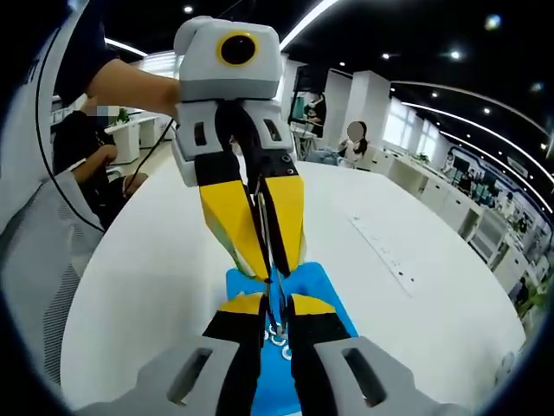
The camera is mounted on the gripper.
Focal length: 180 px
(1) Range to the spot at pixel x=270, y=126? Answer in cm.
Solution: 11.6 centimeters
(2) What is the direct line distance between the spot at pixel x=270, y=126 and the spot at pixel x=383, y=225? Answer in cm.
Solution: 46.4 centimeters
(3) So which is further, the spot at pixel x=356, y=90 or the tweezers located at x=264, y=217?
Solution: the spot at pixel x=356, y=90
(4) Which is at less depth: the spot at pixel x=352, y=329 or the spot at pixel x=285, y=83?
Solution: the spot at pixel x=352, y=329
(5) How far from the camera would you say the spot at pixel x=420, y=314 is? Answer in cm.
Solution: 21.3 centimeters
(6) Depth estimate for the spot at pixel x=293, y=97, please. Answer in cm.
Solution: 168.9 centimeters
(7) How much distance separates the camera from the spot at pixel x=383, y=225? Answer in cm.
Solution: 45.7 centimeters
